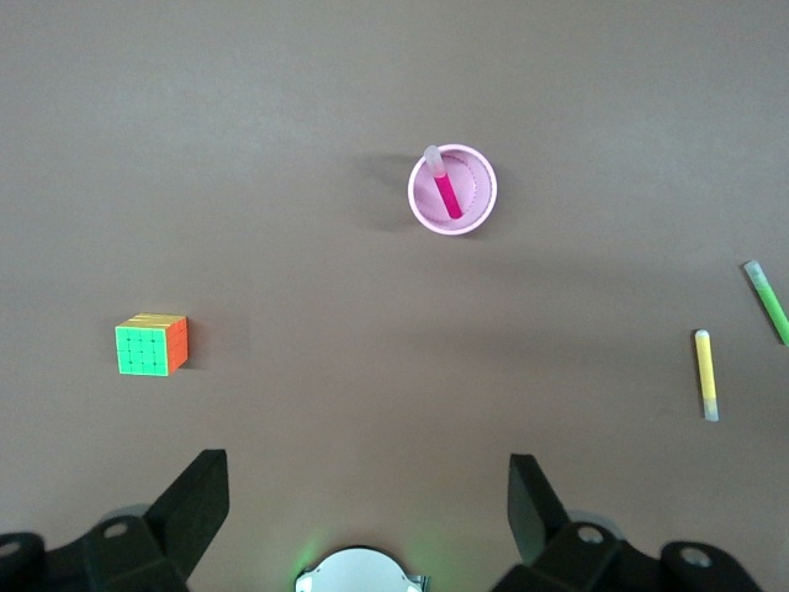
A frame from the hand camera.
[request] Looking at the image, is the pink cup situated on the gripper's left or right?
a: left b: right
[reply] b: right
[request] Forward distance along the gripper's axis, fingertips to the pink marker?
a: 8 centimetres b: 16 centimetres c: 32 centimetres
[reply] c: 32 centimetres
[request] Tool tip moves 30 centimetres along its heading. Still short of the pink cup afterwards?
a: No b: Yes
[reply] b: Yes
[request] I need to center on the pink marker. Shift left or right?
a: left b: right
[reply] b: right
